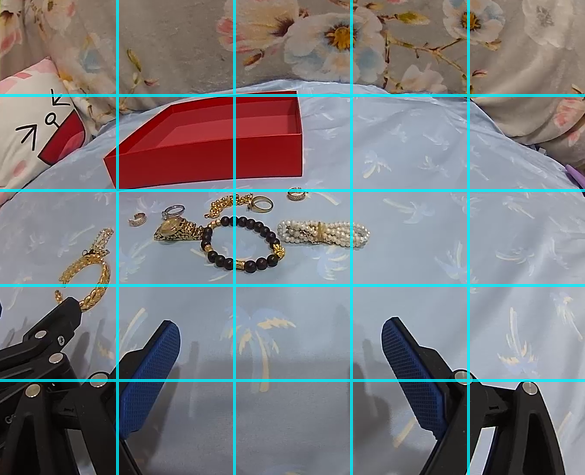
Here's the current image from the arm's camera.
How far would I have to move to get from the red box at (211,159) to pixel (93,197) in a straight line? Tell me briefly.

Somewhere around 180 mm.

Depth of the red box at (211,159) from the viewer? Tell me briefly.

268 mm from the camera.

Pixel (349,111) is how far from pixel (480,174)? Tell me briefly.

Approximately 251 mm.

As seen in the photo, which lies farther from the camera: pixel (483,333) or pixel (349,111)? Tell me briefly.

Pixel (349,111), by depth.

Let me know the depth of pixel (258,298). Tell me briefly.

Estimated at 166 mm.

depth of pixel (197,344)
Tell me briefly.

About 140 mm.

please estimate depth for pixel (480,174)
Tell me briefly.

It's about 310 mm away.

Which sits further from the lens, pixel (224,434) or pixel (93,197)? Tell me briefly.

pixel (93,197)

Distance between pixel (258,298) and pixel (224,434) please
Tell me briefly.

~87 mm

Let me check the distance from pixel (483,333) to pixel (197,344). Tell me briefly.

About 182 mm.

